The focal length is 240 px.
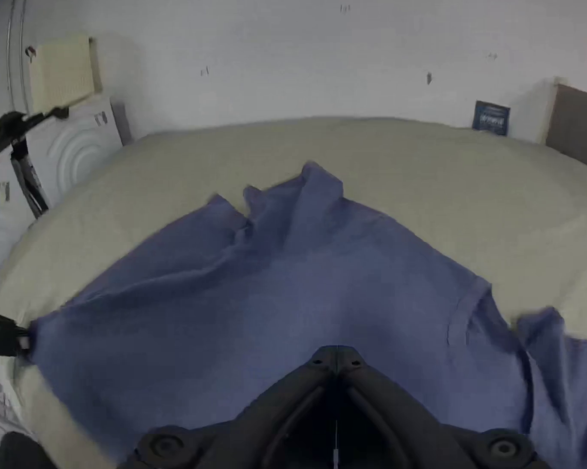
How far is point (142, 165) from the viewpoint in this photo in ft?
2.243

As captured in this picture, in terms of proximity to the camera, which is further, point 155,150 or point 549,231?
point 155,150

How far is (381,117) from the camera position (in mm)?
821

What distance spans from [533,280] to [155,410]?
424mm

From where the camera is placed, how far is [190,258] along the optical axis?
0.288 m

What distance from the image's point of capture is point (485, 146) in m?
0.531

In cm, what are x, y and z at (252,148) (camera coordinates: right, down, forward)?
(-11.2, -22.5, 61.9)

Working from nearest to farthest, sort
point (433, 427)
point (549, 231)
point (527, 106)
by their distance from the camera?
1. point (433, 427)
2. point (549, 231)
3. point (527, 106)

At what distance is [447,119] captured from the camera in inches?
31.36

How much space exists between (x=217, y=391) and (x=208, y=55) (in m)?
1.217

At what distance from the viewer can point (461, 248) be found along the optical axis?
255mm

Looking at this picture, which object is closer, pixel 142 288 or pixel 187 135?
pixel 142 288

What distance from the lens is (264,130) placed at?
0.766 metres

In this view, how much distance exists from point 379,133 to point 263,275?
57.4 cm

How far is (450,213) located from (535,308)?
188mm

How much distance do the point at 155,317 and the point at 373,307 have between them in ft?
0.739

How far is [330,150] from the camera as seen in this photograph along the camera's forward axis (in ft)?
1.773

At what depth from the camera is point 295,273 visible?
0.825 feet

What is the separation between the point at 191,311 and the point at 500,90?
1218 mm

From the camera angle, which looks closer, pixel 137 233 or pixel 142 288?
pixel 142 288

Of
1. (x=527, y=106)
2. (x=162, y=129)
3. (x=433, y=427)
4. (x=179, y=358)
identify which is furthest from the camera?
(x=162, y=129)

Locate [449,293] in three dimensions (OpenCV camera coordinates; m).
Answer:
(0.153, 0.060, 0.204)

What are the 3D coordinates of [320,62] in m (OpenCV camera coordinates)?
(0.075, -0.681, 0.812)
